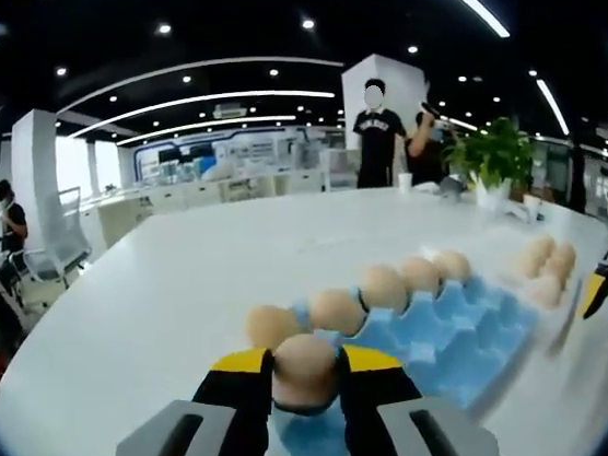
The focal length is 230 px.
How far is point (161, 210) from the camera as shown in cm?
222.6

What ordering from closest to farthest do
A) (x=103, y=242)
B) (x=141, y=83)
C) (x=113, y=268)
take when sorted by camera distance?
(x=113, y=268)
(x=103, y=242)
(x=141, y=83)

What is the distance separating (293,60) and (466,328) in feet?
14.317

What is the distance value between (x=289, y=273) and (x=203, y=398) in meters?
0.257

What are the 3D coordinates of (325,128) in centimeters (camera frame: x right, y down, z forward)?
(54.5, -252.6, 550.2)

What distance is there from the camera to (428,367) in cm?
10.5

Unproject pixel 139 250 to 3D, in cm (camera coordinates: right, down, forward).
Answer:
(-36.9, 4.7, 42.4)

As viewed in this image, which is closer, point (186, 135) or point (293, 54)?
point (293, 54)

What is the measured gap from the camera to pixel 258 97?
5039mm

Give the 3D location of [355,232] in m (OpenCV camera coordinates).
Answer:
(0.106, 0.008, 0.468)

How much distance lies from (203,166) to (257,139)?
8.411 ft

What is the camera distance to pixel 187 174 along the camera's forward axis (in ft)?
16.479

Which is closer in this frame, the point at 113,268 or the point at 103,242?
the point at 113,268

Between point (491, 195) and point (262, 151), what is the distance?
5372mm

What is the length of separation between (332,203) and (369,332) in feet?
2.032

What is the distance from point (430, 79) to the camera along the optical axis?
319.6 cm

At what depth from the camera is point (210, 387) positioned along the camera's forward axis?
0.064 metres

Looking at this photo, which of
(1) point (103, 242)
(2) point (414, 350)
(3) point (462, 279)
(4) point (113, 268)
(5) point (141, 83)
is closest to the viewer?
(2) point (414, 350)

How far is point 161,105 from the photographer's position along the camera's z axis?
3972mm

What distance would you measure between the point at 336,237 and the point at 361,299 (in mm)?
262

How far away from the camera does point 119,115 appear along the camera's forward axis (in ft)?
12.042

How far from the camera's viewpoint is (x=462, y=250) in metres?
0.271

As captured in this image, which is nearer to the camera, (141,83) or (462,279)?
(462,279)
